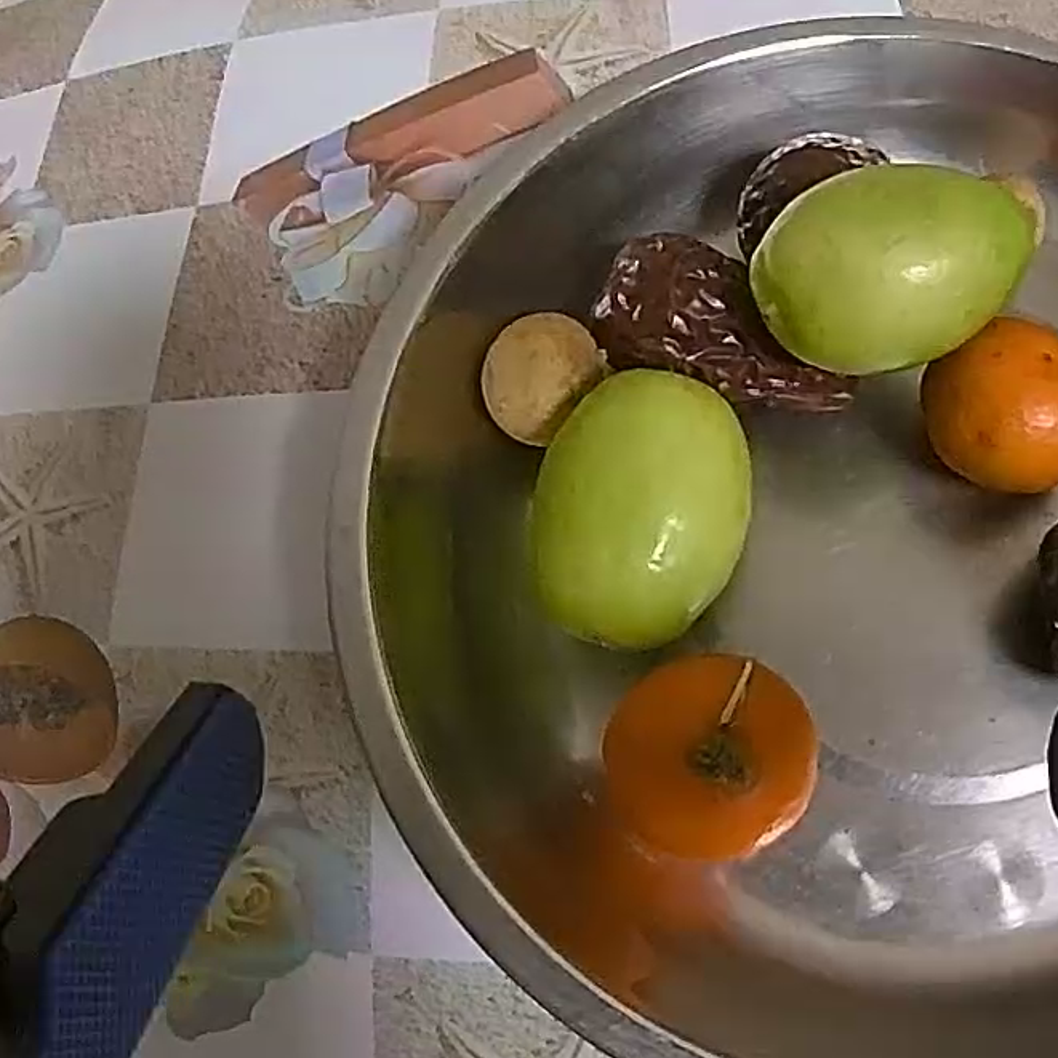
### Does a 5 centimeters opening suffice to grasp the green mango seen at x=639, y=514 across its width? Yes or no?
yes

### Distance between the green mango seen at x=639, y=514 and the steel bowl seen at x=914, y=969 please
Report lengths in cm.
9.8 centimeters

